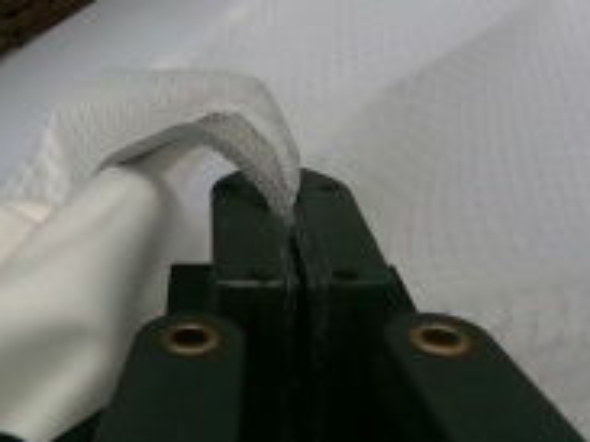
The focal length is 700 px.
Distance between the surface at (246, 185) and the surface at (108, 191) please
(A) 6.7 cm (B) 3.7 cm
(B) 3.7 cm
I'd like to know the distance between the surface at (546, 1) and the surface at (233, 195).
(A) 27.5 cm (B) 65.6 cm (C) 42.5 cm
(A) 27.5 cm
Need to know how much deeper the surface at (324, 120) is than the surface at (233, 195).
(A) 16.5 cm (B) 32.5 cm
(A) 16.5 cm
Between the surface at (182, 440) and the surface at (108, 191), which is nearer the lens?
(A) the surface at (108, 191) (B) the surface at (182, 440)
(B) the surface at (182, 440)
